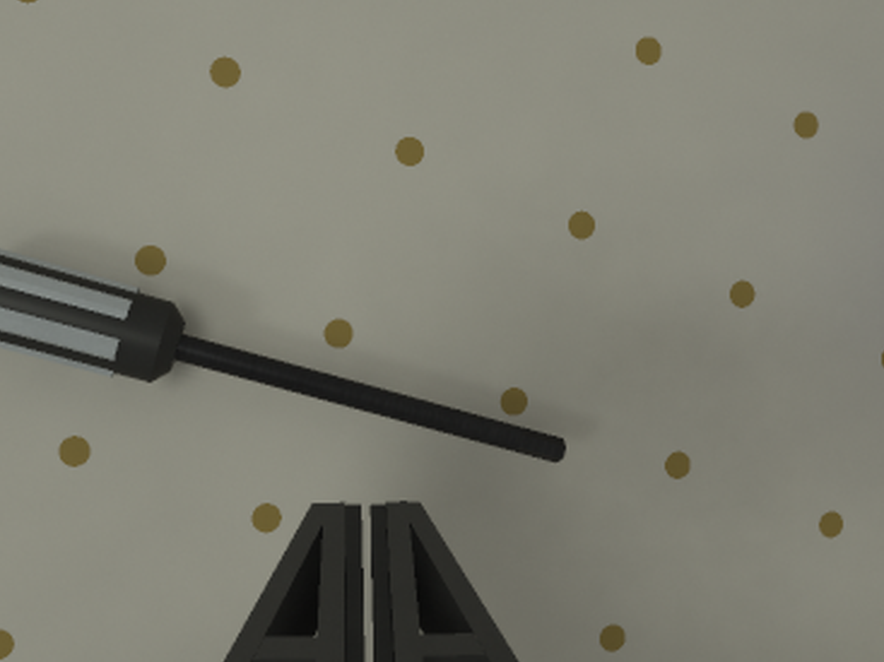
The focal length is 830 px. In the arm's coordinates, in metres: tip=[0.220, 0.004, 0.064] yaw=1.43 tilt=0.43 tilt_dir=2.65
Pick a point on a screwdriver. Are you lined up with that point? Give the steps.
Screwdriver: at (152, 338)
Spot straight below the gripper: (315, 444)
Gap right in the image ≈ -0.030 m
Gap up in the image ≈ 0.024 m
Image right, in the arm's axes = (cos(yaw), sin(yaw)) = (cos(1.43), sin(1.43)) = (0.140, 0.990)
Image up, in the arm's axes = (-sin(yaw), cos(yaw)) = (-0.990, 0.140)
Move = gap right * image right + gap up * image up = -0.030 * (0.140, 0.990) + 0.024 * (-0.990, 0.140) = (-0.028, -0.026) m
New position = tip + move = (0.220, 0.004) + (-0.028, -0.026) = (0.192, -0.022) m
Length of the move = sqrt((-0.028)^2 + (-0.026)^2) = 0.038 m
Lined up (within 0.02 m)? 0.038 >= 0.02, so no
